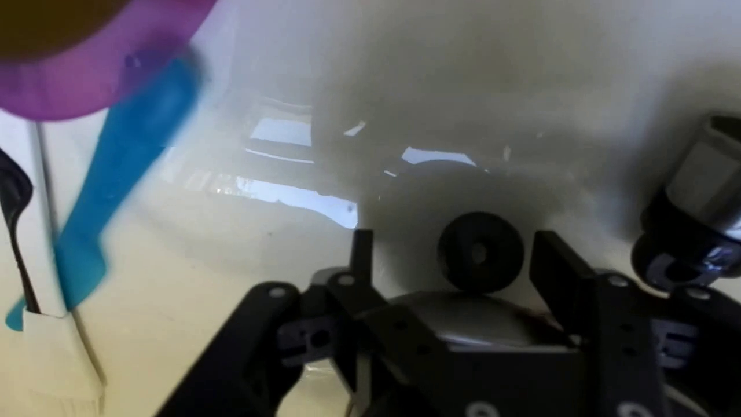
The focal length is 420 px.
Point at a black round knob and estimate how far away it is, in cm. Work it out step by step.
Pixel: (492, 255)
Endpoints: (438, 252), (524, 252)
Apparent size = 524 - 438 = 86 px
Physical size ≈ 3.3 cm
Depth = focal length × physical size / apparent size = 420 × 3.3 / 86 = 16.1 cm
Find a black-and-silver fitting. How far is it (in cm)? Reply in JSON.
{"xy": [700, 208], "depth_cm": 13.3}
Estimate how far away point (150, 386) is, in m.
0.233
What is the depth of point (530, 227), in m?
0.168
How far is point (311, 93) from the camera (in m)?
0.143
